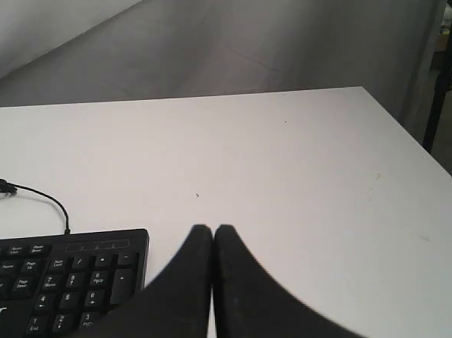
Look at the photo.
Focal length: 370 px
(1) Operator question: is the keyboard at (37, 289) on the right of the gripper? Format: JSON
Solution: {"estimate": false}
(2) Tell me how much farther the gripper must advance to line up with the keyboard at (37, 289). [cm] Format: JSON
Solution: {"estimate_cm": 15.7}
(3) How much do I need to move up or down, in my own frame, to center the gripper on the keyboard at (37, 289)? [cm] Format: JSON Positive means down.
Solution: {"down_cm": 13.0}
